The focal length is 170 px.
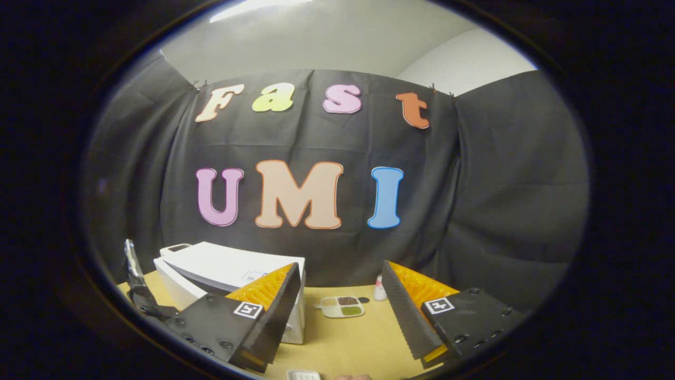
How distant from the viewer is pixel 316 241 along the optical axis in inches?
27.81

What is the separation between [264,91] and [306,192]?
0.65 metres

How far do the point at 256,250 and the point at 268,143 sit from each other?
21.88 inches

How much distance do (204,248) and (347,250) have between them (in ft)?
2.00

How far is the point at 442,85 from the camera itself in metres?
0.79

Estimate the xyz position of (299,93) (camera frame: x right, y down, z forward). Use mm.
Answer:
(-196, -569, 683)

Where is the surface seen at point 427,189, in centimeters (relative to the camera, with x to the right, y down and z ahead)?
(43.6, -2.5, 74.3)

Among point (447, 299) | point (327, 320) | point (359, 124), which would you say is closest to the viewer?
point (447, 299)

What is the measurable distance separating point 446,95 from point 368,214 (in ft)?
3.29

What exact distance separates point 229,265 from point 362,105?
0.92 metres

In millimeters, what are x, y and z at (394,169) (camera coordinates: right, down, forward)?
(257, -128, 738)

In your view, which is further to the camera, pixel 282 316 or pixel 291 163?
pixel 291 163

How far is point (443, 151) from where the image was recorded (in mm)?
731

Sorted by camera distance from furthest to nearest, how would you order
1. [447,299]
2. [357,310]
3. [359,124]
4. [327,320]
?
[359,124] → [357,310] → [327,320] → [447,299]

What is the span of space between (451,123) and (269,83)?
41.58 inches

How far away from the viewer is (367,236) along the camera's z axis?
0.74 metres

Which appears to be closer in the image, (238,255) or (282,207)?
(238,255)

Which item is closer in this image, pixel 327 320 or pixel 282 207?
pixel 327 320

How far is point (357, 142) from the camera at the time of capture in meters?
0.72

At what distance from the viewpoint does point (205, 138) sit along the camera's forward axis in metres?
0.60

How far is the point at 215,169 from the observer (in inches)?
24.71

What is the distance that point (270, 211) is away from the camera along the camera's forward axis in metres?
0.68

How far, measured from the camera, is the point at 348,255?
72.9cm
